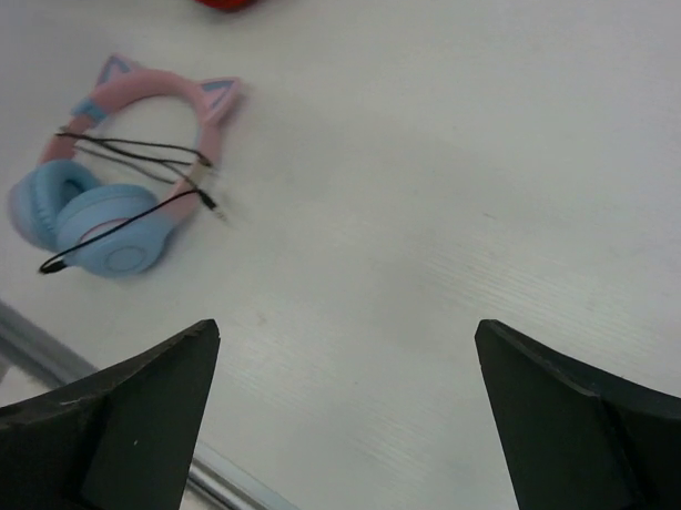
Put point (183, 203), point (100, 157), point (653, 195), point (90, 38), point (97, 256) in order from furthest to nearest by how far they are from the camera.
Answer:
1. point (90, 38)
2. point (100, 157)
3. point (183, 203)
4. point (97, 256)
5. point (653, 195)

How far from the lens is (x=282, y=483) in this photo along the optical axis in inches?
13.42

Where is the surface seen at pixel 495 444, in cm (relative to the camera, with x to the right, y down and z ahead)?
(11.0, 13.4, 30.4)

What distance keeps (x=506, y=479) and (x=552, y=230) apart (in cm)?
18.3

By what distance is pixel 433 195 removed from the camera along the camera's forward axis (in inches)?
13.87

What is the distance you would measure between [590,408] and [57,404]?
0.10 metres

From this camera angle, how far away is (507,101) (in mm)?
351

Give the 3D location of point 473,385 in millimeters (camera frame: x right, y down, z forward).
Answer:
(97, 96, 316)

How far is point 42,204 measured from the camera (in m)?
0.37

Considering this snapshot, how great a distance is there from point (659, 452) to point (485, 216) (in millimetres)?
290

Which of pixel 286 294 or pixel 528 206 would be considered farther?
pixel 286 294

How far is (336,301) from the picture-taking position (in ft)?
1.17

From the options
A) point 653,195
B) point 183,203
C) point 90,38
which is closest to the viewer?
point 653,195

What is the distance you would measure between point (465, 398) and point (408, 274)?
10.2 cm

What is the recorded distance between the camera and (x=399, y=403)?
328mm

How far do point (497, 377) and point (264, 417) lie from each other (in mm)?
269

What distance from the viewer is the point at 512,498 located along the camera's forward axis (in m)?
0.29

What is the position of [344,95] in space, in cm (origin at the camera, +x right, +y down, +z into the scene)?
(0.4, -14.3, 39.3)

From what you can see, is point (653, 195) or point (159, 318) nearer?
point (653, 195)

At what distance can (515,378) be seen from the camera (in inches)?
4.52

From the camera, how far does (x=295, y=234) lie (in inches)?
14.91

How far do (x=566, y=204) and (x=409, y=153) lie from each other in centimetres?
12.8
